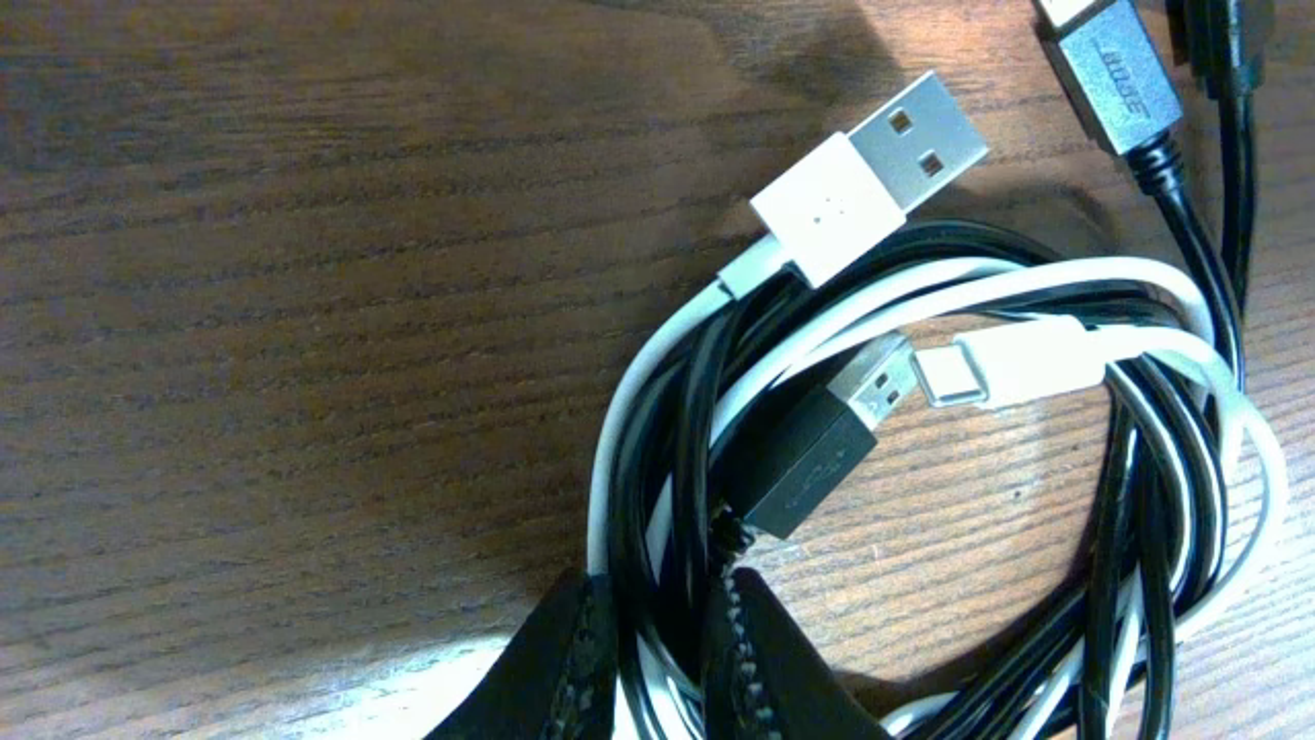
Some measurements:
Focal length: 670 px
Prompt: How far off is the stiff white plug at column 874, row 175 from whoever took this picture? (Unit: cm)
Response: 7.9 centimetres or so.

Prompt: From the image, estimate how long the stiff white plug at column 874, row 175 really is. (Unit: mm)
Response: Maybe 27 millimetres.

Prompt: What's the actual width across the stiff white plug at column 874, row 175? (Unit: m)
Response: That'd be about 0.013 metres.

